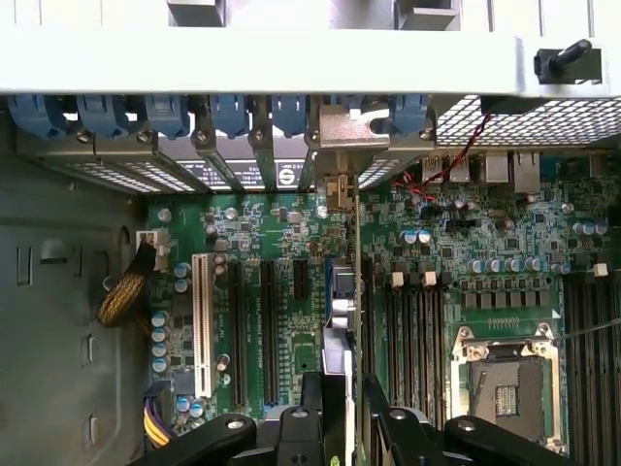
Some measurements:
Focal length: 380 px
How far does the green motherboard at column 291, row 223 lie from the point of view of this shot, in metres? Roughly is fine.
0.25 m
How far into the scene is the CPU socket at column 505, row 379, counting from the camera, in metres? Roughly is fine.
0.25 m
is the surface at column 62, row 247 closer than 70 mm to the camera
nope
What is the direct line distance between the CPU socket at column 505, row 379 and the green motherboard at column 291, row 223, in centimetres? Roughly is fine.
18 cm
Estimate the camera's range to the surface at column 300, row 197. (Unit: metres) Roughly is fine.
0.25 m
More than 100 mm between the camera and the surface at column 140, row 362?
yep
